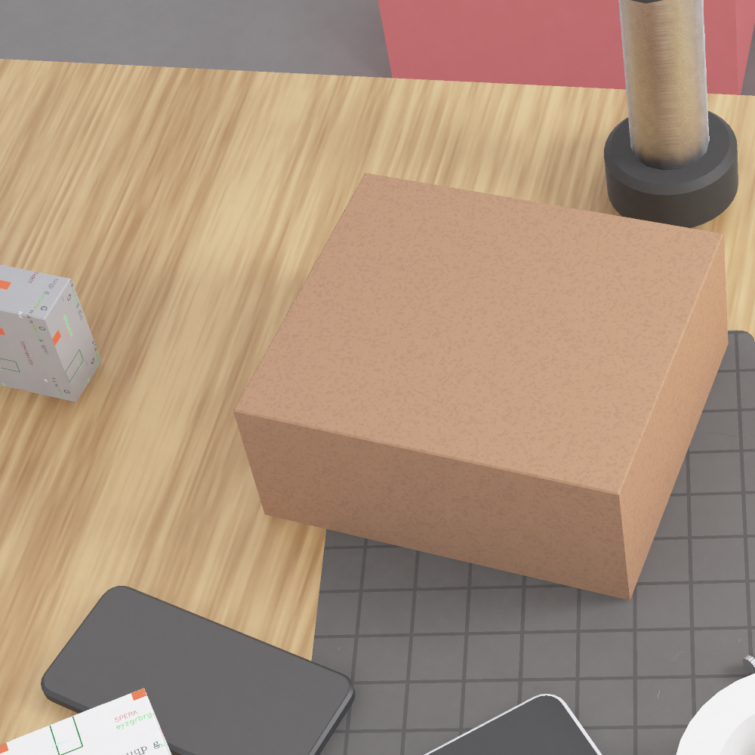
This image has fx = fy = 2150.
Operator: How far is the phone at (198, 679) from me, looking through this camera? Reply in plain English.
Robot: The phone at (198, 679) sits 102.0 centimeters from the camera.
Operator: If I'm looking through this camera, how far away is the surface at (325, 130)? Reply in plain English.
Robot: The scene depth at the surface at (325, 130) is 127.9 centimeters.
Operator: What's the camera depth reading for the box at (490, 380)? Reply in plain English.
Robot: The camera's distance to the box at (490, 380) comes out to 101.8 centimeters.
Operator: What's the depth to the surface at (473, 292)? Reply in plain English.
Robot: Measured from the camera, the surface at (473, 292) is 105.8 centimeters away.
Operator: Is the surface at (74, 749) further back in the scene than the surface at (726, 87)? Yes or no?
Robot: No.
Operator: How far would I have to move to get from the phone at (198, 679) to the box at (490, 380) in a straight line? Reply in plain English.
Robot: From the phone at (198, 679) to the box at (490, 380) it is 19.8 centimeters.
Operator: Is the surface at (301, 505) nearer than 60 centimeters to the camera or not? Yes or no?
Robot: No.
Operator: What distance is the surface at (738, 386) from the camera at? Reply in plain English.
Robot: The camera sees the surface at (738, 386) at a depth of 110.1 centimeters.
